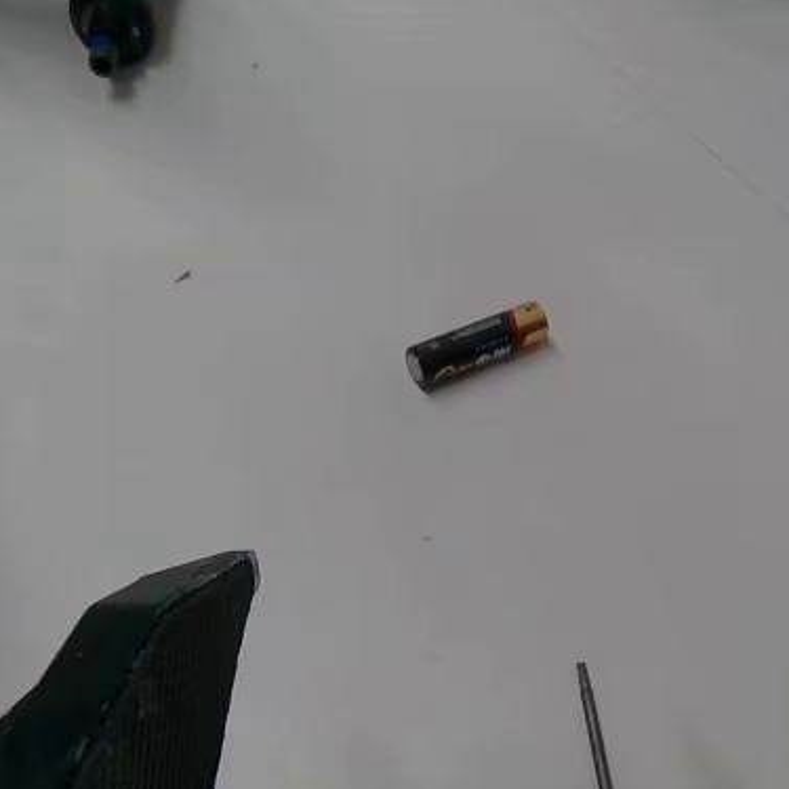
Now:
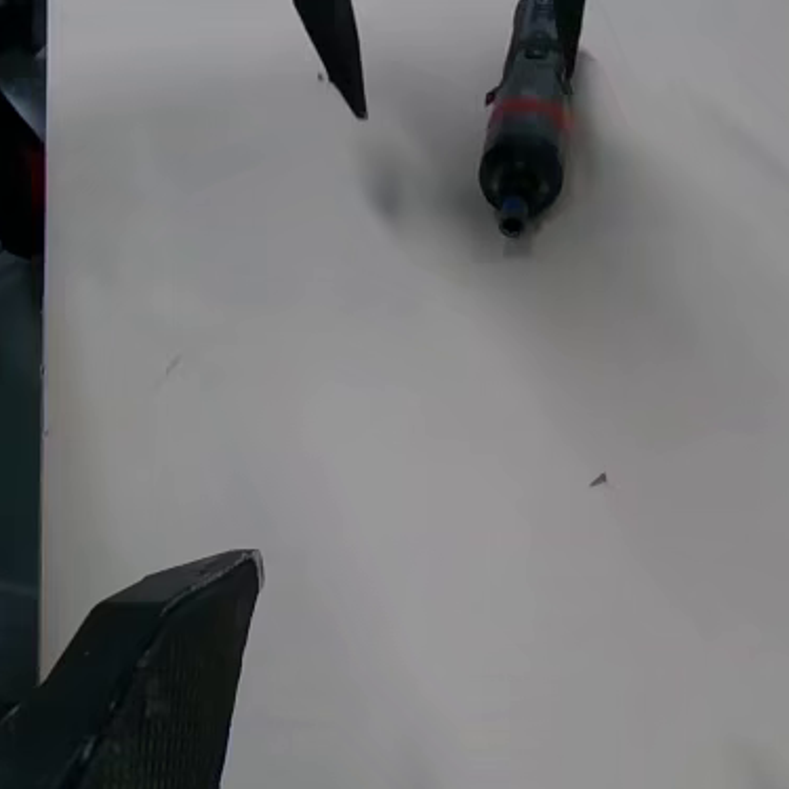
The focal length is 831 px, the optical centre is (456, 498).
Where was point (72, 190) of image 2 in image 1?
out of view
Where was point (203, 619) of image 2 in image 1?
on the gripper
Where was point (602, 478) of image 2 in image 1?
[187, 276]
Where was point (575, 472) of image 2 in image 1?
[161, 280]
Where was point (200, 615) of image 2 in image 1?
on the gripper
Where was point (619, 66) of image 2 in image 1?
out of view
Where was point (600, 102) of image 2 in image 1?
out of view
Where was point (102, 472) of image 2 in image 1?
out of view
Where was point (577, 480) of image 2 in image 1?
[163, 287]
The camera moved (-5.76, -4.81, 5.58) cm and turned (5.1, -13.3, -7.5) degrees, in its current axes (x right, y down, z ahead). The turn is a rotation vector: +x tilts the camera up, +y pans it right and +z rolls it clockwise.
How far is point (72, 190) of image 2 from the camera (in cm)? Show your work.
In image 1: out of view, so can't triangulate
Estimated depth ≈ 35.4 cm
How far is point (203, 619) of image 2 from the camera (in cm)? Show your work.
In image 1: it moves with the camera, so can't triangulate
Estimated depth ≈ 8.2 cm
